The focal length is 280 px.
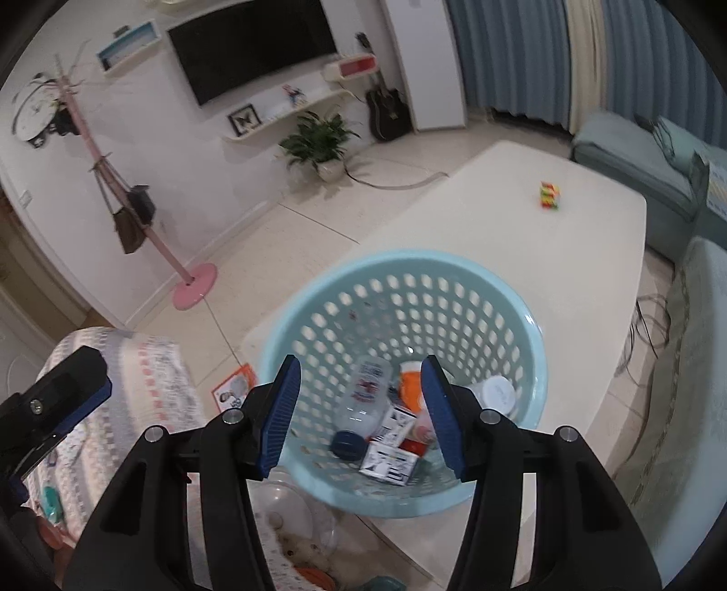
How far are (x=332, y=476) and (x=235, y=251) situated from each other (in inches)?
66.29

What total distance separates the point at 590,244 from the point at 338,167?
161.7cm

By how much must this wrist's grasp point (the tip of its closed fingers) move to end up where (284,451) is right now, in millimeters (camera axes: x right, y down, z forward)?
(-66, 92, 70)

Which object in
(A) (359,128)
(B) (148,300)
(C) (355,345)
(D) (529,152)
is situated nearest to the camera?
(C) (355,345)

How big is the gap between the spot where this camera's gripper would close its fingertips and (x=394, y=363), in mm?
325

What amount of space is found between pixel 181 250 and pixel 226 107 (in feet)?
3.182

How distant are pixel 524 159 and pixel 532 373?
961mm

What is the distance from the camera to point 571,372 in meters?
0.380

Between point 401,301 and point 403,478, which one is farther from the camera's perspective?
point 401,301

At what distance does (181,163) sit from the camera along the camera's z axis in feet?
4.208

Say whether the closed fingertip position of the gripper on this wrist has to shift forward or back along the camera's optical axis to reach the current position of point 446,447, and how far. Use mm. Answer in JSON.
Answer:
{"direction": "back", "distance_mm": 50}

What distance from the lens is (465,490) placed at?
15.2cm

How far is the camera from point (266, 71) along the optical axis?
49.41 inches

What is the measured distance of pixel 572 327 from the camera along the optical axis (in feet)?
1.409

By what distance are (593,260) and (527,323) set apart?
1.661 ft

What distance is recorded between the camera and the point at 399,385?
1.350ft

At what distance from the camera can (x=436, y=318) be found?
0.358m

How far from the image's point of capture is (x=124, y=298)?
136.6cm

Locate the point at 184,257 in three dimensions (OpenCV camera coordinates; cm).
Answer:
(-120.0, -25.4, 159.2)

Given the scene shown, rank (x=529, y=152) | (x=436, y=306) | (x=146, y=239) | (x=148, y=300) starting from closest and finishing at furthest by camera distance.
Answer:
(x=436, y=306)
(x=529, y=152)
(x=146, y=239)
(x=148, y=300)

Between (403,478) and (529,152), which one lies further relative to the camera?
(529,152)

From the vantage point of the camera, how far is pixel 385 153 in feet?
6.443

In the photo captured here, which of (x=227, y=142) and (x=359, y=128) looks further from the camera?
(x=359, y=128)

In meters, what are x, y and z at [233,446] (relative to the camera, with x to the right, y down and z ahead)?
(-0.036, 0.042, 0.064)

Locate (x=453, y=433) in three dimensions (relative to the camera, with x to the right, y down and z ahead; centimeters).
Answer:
(2.8, 4.3, 7.7)

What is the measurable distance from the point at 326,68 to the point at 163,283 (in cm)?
188.9

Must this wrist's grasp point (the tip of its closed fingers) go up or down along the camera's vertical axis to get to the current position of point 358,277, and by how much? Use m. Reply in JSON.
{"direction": "up", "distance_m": 0.058}
